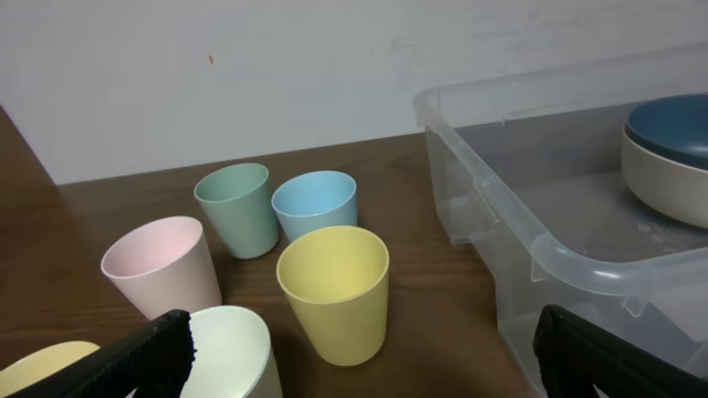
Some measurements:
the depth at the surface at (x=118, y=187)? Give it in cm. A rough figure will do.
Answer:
Roughly 59 cm from the viewpoint.
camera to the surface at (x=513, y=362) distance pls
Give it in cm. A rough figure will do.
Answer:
I'd estimate 25 cm.
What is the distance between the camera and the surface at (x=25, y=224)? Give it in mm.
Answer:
The camera is 521 mm from the surface at (x=25, y=224).
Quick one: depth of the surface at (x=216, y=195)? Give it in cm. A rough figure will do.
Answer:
38 cm, roughly.
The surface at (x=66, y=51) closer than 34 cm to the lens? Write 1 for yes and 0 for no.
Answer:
0
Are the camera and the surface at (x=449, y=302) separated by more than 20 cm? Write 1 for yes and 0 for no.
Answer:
1
